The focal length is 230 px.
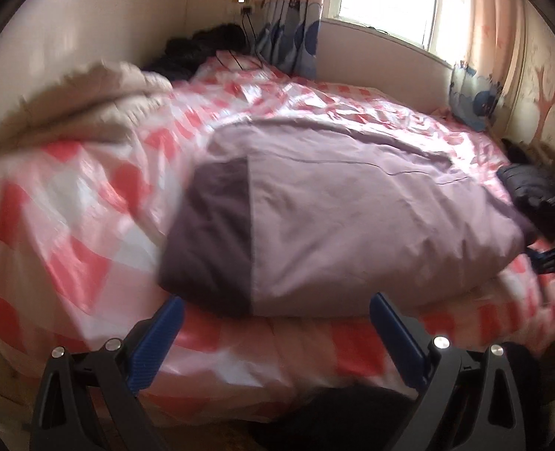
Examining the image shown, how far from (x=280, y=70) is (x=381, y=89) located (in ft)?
1.920

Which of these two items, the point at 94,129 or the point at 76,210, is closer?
the point at 76,210

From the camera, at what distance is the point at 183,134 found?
320 mm

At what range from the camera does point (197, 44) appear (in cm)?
64.5

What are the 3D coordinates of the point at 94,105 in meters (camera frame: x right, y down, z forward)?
(-0.221, -0.151, 0.188)

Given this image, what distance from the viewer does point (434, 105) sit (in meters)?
1.091

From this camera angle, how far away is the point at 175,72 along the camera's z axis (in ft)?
1.954

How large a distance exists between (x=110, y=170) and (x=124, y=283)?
0.131 m

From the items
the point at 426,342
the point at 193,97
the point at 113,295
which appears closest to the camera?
the point at 426,342

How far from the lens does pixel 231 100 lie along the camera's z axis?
70.1cm

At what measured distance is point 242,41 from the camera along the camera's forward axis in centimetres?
85.1

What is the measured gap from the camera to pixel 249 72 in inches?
31.05

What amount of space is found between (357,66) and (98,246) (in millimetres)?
1362

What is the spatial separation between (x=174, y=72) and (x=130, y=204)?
0.660m

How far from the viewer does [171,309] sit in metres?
0.090

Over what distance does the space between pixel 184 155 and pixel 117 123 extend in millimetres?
105

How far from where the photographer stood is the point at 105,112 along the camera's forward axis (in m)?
0.200

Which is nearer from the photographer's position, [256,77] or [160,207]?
[160,207]

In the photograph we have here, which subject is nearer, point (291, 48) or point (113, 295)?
point (113, 295)

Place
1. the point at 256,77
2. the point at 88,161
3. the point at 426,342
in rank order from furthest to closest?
the point at 256,77 > the point at 88,161 > the point at 426,342

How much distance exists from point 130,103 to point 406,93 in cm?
142.5

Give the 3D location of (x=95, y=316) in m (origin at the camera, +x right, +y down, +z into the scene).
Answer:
(-0.129, 0.063, 0.118)

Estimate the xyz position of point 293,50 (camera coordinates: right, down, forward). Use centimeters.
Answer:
(8.3, -86.5, 90.6)
